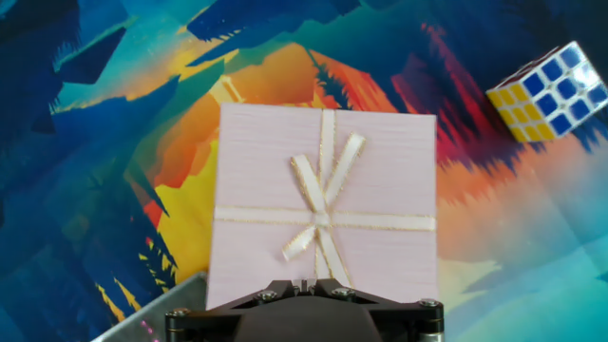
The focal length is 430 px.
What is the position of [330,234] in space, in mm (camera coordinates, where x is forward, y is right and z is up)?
(274, 14, -37)

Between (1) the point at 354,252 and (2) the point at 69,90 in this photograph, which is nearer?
(1) the point at 354,252

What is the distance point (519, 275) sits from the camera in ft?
1.262

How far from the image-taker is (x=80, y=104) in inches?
14.10

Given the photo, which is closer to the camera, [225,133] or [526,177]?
[225,133]

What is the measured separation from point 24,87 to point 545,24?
1.481 ft

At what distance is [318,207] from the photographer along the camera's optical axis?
0.274 meters

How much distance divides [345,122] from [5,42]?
292 mm

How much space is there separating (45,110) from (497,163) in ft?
1.275

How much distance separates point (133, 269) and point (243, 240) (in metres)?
0.144

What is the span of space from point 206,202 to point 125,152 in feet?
0.259

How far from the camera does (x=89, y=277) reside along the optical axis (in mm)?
361

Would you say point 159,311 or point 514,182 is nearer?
point 159,311

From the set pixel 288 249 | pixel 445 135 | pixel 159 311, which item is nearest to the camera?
pixel 288 249

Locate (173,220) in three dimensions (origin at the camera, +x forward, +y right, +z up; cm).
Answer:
(36.5, -11.4, -3.7)

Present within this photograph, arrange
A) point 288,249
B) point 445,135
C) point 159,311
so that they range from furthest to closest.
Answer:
point 445,135 → point 159,311 → point 288,249

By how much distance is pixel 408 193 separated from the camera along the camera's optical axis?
28.0 cm

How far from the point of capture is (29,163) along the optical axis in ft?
1.169

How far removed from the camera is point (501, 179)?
38.2cm

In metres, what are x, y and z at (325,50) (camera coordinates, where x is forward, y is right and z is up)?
(0.371, 0.015, 0.109)

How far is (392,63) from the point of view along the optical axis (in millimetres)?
374

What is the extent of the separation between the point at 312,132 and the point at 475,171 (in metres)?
0.175

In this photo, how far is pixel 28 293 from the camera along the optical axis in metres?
0.358
